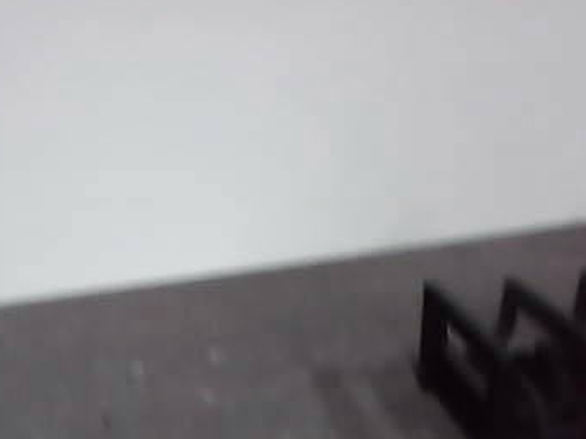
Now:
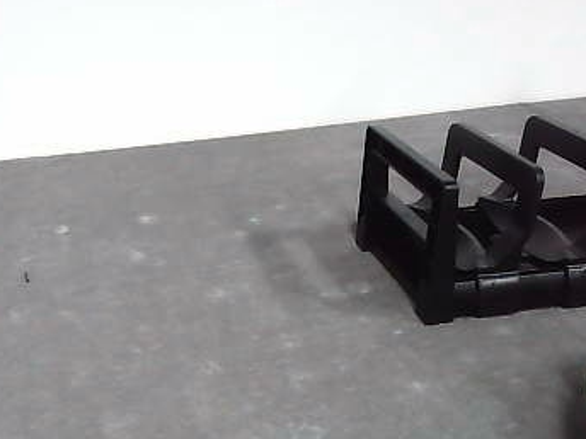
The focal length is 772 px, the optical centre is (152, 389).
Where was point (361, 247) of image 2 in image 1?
[424, 390]
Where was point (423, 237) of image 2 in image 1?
[482, 389]
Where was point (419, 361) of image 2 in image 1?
out of view
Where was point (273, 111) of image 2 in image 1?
[334, 239]
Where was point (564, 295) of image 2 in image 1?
out of view
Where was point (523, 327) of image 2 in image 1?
out of view
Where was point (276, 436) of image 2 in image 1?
out of view
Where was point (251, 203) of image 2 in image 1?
[315, 339]
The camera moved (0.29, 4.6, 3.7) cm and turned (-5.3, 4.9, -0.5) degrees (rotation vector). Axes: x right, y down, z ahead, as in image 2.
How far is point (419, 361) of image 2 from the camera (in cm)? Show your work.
In image 1: out of view, so can't triangulate
Depth ≈ 40.2 cm
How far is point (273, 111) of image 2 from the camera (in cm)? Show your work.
In image 1: (334, 239)
Lens distortion: small
With the camera's turn undone = (334, 239) rotated by (5.3, -4.9, 0.5) degrees = (270, 168)
Disparity in y = 168 − 111 = 57 px
Pixels from centre = 168 − 389 = -221 px
Depth = (focal length × move down − pixels from centre × move ahead) ÷ disparity = (772 × 4.6 − (-221) × 3.7) ÷ 57 = (3551.2 − (-817.7)) ÷ 57 = 4368.9 ÷ 57 = 76.6 cm
